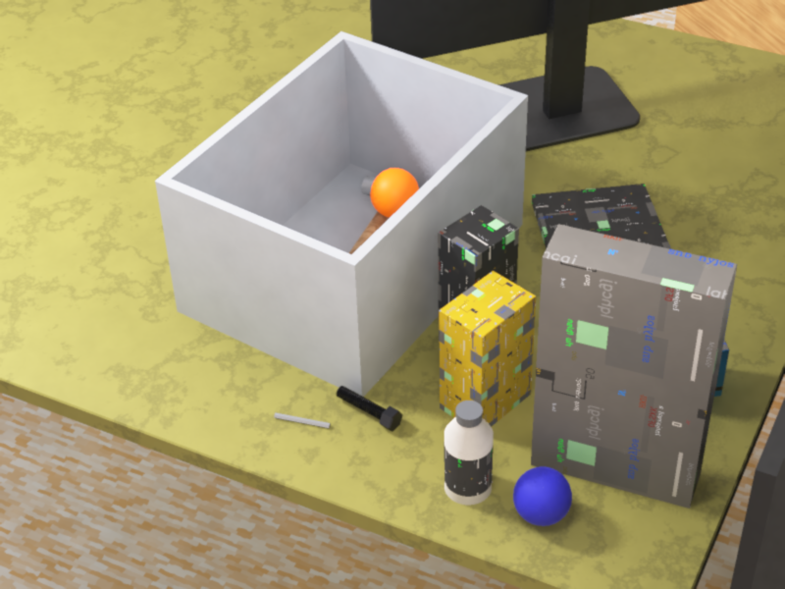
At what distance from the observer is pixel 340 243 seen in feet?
6.727

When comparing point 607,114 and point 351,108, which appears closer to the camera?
point 351,108

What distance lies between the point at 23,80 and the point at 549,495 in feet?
3.988

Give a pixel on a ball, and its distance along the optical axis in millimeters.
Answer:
(542, 496), 1633 millimeters

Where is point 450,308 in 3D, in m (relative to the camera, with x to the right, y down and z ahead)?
(0.068, 0.017, 1.705)

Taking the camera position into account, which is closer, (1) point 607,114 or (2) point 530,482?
(2) point 530,482

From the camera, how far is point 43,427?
2.909m

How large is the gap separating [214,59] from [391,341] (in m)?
0.777

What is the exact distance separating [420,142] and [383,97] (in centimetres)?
8.2

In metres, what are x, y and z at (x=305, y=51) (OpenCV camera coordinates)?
(-0.143, -0.401, 2.422)

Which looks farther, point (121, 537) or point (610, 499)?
point (121, 537)

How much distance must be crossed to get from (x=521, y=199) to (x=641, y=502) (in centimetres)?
51.6

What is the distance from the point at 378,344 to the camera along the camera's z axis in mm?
1815

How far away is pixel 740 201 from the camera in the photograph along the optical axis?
210.2cm

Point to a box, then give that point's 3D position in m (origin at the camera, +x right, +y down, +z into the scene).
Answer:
[628, 362], at (0.253, 0.073, 1.576)

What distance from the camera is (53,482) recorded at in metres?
2.802

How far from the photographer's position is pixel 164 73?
7.825 ft

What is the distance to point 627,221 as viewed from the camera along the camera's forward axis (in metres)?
2.052

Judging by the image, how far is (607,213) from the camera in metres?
2.066
